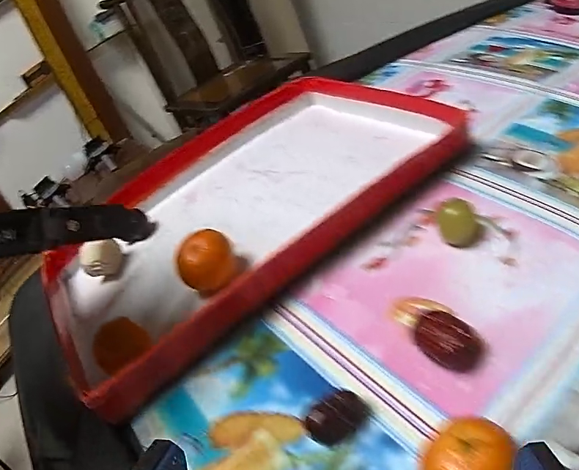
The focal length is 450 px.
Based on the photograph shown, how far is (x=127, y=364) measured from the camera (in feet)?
0.756

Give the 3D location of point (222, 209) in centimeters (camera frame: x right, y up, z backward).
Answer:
(-5.1, 2.1, -34.5)

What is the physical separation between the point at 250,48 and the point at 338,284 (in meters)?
1.853

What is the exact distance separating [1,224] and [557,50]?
52.1 cm

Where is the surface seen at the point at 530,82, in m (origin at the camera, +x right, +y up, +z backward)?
(0.217, 0.154, -0.363)

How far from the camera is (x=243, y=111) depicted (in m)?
0.420

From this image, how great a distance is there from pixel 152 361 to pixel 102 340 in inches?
1.77

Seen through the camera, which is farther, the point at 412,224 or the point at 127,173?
the point at 127,173

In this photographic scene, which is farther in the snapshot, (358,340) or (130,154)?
(130,154)

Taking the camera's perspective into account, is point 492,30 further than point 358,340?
Yes

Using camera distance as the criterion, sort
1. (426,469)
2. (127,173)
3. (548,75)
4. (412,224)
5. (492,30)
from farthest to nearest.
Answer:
(127,173)
(492,30)
(548,75)
(412,224)
(426,469)

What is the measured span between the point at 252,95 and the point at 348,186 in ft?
4.138

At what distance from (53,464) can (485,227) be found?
0.291 meters

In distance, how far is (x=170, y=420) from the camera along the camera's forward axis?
8.42 inches

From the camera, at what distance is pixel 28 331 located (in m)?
0.333

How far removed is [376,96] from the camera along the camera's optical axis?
1.183 ft

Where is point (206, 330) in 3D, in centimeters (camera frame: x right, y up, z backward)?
(-4.3, -4.8, -22.6)

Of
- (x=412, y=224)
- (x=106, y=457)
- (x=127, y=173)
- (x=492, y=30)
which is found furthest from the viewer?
(x=127, y=173)

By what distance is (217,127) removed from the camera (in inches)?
16.17

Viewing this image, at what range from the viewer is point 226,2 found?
5.710 feet

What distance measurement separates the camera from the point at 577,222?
0.722ft

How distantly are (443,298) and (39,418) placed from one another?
0.263 metres

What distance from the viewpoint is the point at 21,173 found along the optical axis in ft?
5.992
